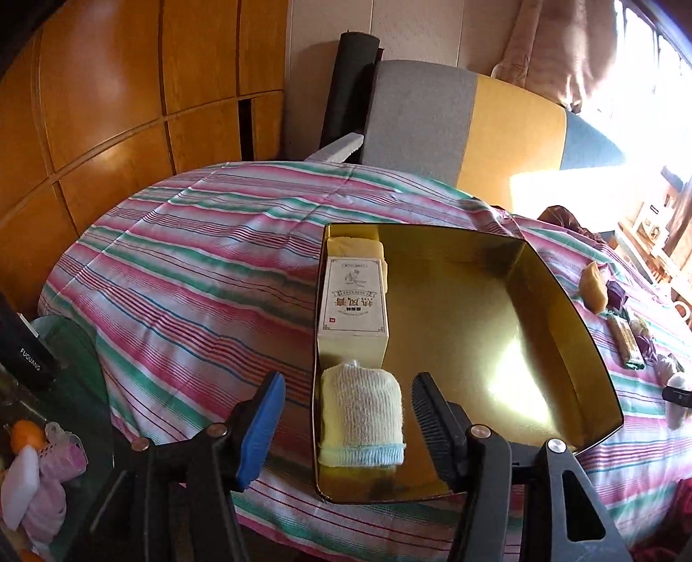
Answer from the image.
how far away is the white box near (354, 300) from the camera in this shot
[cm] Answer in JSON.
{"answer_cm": 21.9}
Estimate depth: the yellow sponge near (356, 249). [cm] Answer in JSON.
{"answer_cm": 30.1}
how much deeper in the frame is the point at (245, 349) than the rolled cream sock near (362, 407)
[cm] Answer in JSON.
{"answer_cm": 7.8}
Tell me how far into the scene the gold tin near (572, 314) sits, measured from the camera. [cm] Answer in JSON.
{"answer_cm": 22.8}
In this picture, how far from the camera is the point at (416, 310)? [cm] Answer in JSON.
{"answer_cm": 28.5}
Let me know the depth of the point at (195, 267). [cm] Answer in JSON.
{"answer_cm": 32.3}
